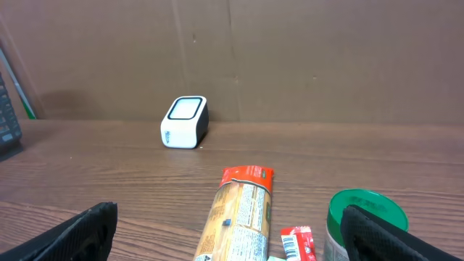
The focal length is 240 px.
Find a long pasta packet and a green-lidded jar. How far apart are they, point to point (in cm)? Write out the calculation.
Long pasta packet: at (239, 217), depth ≈ 29.1 cm
Green-lidded jar: at (380, 205), depth ≈ 22.4 cm
Gap across the image ≈ 13.7 cm
Depth gap = 29.1 − 22.4 = 6.7 cm
Total distance = √(gap across the image² + depth gap²) = √(13.7² + 6.7²) = 15.3 cm
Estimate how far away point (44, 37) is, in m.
0.735
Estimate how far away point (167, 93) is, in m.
0.686
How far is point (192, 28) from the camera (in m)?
0.584
